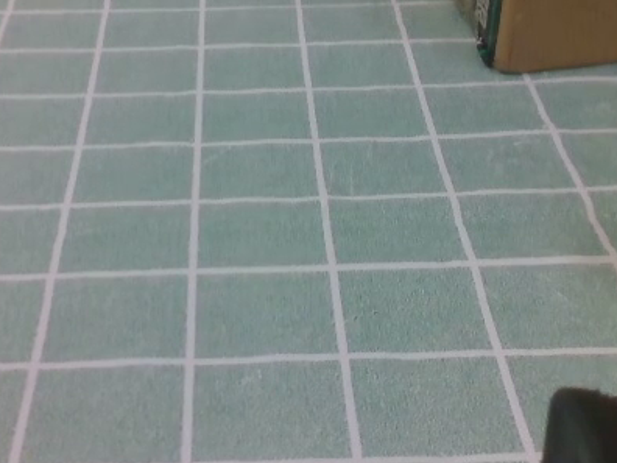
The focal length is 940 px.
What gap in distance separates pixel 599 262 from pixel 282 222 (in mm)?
110

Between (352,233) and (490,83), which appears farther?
(490,83)

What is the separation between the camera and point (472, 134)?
0.389 m

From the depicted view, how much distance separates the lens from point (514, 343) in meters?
0.301

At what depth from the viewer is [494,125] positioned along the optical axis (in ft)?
1.292

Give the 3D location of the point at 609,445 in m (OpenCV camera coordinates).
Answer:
(0.029, 0.021, 0.094)

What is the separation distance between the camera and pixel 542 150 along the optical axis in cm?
38.1

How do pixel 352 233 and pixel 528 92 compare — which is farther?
pixel 528 92

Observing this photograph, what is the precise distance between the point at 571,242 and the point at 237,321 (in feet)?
0.402

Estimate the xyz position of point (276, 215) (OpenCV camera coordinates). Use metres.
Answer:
(-0.012, -0.006, 0.347)

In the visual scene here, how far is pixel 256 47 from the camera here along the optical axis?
44.1cm

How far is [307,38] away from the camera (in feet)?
1.470

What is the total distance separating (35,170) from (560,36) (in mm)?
227

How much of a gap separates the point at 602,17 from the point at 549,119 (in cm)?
5.3

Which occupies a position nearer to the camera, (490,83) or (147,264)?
(147,264)

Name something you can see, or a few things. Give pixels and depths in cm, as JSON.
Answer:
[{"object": "desk", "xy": [203, 262], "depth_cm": 32.6}]

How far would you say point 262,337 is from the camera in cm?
29.9

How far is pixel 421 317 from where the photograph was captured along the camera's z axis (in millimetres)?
309
